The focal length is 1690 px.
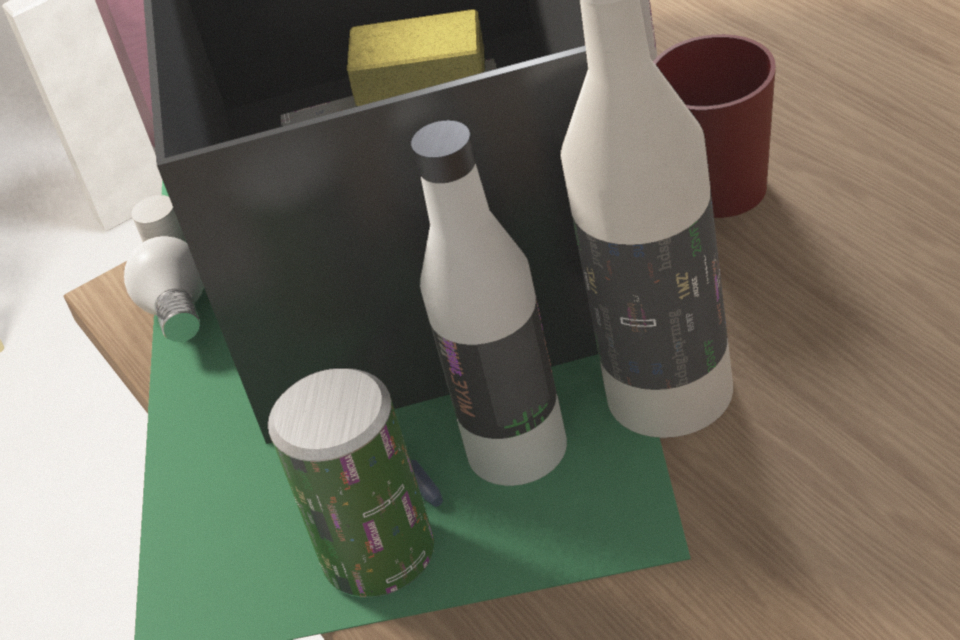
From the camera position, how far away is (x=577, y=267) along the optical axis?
39.46 inches

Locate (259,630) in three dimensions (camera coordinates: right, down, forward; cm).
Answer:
(-12.3, 17.3, 93.9)

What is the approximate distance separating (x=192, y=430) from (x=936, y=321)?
0.466 metres

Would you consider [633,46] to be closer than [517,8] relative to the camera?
Yes

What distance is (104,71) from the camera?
103.05 inches

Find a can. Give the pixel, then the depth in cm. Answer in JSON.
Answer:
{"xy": [353, 481], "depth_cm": 87.4}

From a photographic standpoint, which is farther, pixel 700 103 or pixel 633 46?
pixel 700 103

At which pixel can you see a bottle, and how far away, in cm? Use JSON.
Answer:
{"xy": [485, 319], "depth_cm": 89.6}

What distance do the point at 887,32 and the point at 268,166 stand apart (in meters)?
0.547

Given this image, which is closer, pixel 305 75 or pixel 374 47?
pixel 374 47

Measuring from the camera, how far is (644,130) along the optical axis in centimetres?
85.5

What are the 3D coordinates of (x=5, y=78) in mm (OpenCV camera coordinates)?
(-897, -457, 3188)

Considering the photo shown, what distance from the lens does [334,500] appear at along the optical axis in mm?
882

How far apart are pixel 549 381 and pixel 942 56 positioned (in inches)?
17.69

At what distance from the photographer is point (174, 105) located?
3.306ft

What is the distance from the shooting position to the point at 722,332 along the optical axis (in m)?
0.964

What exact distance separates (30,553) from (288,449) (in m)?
1.506

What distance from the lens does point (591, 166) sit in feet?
2.854

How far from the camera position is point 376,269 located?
3.197ft
